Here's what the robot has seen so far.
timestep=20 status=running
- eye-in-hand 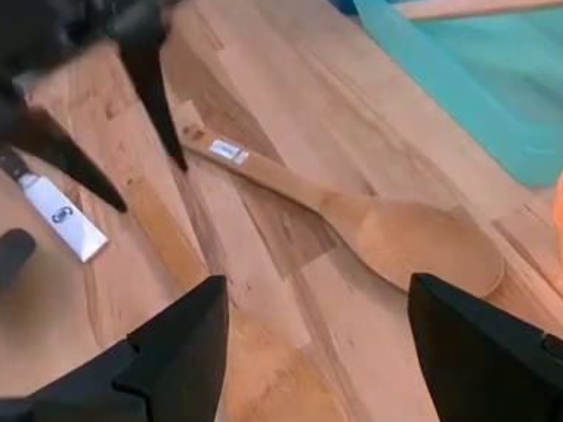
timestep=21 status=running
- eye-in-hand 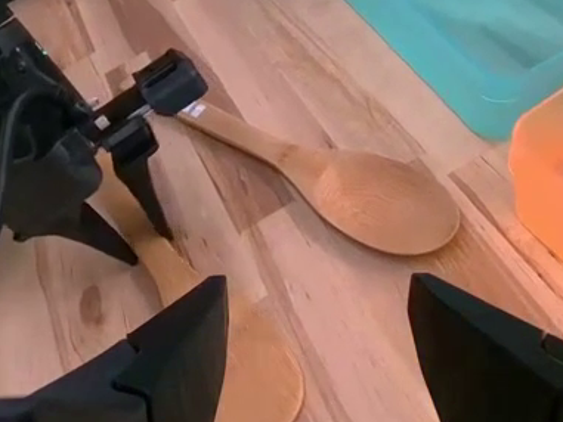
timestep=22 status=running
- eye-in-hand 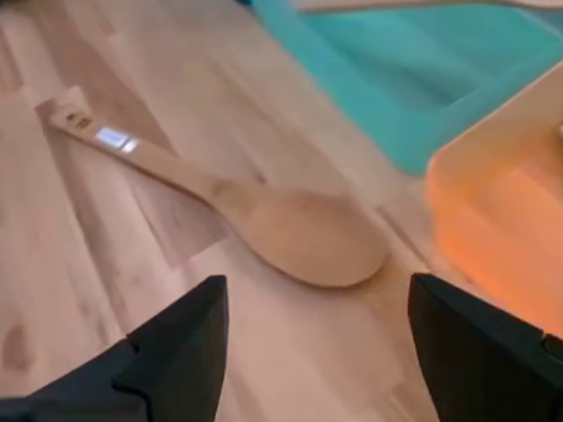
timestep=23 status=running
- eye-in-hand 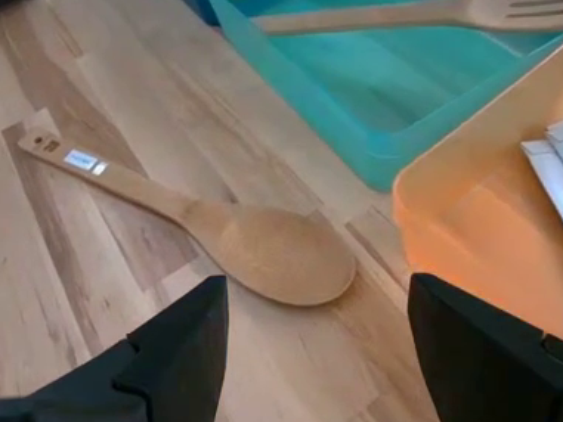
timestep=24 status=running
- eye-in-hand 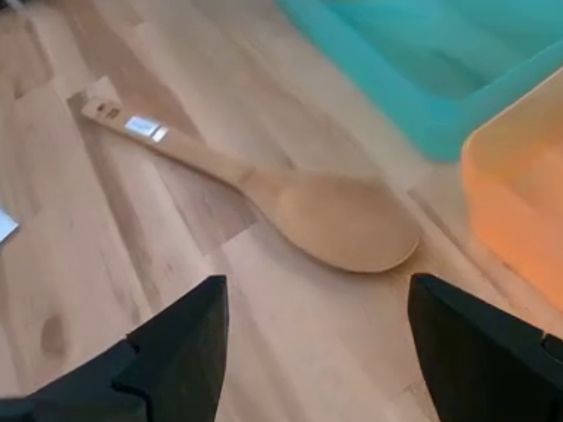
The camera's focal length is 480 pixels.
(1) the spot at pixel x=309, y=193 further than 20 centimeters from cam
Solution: yes
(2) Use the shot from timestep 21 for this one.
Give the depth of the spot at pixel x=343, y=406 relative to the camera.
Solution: 24.4 centimeters
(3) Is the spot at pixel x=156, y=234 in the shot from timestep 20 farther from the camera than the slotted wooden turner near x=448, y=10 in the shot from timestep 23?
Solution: yes
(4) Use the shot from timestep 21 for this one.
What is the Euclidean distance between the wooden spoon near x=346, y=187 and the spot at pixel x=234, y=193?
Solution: 8.0 centimeters
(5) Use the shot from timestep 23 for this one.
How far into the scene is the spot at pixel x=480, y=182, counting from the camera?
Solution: 31.4 centimeters
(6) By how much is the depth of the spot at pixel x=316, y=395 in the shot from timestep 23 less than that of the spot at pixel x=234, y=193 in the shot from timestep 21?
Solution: 7.6 centimeters
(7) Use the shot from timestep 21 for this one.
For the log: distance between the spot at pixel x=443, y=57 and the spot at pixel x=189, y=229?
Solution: 20.1 centimeters
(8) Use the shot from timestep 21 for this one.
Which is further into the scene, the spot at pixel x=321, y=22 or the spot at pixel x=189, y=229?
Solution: the spot at pixel x=321, y=22
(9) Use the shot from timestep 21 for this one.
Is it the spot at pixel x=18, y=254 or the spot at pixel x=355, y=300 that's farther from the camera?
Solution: the spot at pixel x=18, y=254
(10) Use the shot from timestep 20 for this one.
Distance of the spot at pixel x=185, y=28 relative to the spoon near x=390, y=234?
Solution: 37.3 centimeters
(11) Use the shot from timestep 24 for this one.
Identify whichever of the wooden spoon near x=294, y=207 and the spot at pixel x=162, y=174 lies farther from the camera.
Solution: the spot at pixel x=162, y=174
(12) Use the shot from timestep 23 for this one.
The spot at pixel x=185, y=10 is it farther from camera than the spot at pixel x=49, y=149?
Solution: yes
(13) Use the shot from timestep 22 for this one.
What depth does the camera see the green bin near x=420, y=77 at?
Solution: 36.4 centimeters
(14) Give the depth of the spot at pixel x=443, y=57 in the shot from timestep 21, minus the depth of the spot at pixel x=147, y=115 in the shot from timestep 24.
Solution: -9.5 centimeters
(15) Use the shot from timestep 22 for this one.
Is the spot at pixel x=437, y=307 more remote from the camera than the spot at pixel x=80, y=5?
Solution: no
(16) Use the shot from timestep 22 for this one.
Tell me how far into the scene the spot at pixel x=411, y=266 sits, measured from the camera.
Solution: 28.3 centimeters
